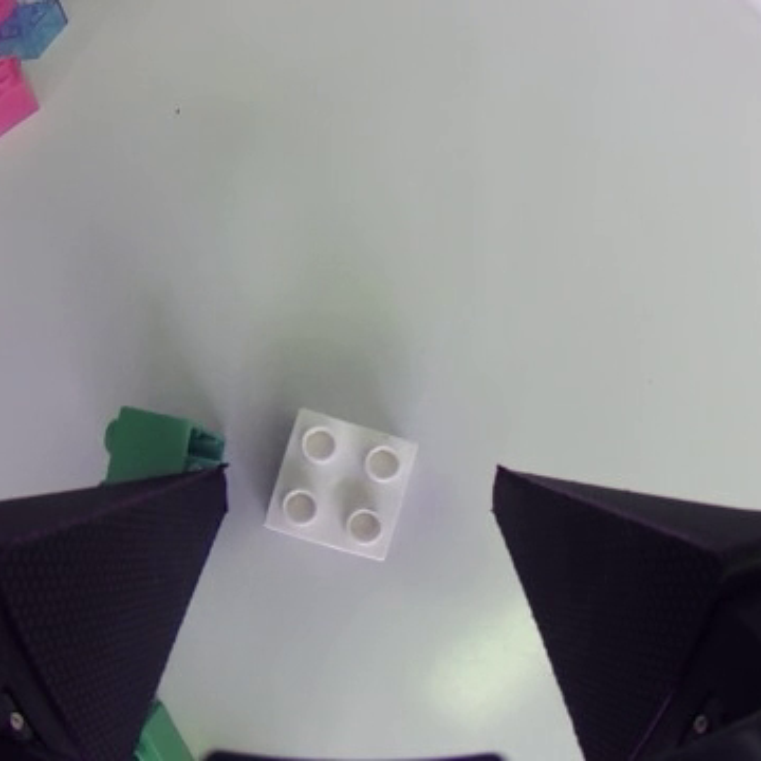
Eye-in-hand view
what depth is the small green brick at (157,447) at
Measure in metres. ~0.101 metres
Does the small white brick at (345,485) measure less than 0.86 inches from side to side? no
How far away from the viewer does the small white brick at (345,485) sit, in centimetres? ~11.5 centimetres
